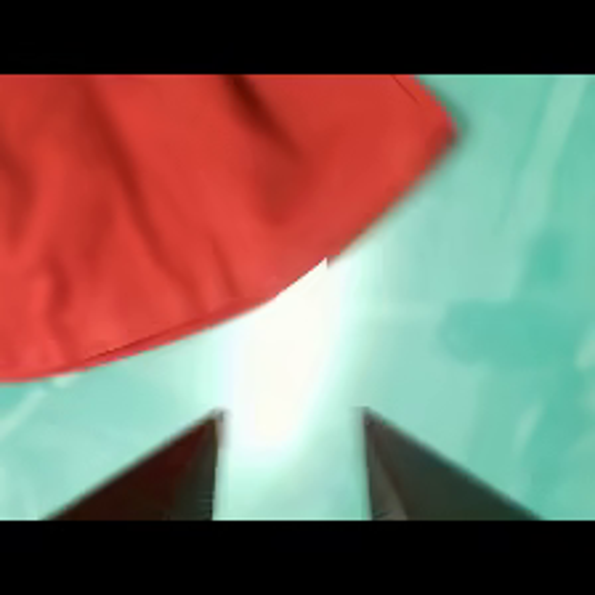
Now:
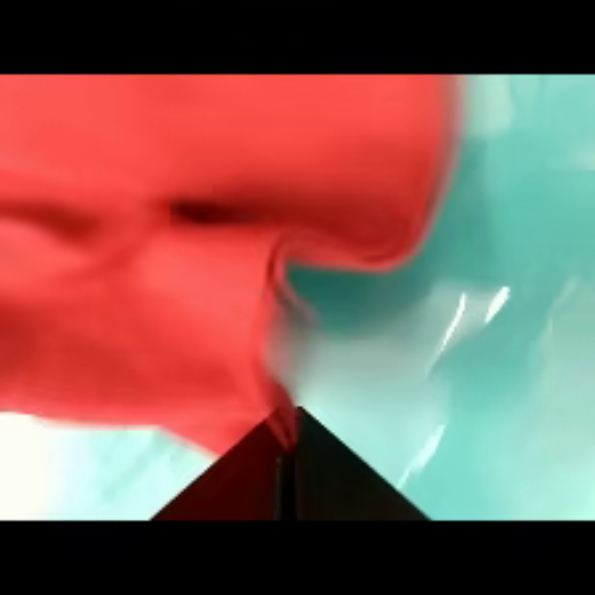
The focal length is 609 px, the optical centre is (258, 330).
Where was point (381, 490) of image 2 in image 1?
on the gripper
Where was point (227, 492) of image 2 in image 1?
on the gripper
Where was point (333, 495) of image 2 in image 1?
on the gripper
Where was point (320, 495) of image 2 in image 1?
on the gripper
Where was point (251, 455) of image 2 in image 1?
on the gripper
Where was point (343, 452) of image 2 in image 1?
on the gripper
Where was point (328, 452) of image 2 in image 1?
on the gripper
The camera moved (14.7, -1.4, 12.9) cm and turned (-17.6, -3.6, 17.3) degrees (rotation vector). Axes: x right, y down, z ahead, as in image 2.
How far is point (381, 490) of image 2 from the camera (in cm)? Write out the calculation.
In image 1: it moves with the camera, so can't triangulate
Depth ≈ 11.5 cm
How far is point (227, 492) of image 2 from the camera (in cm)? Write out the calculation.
In image 1: it moves with the camera, so can't triangulate
Depth ≈ 11.4 cm
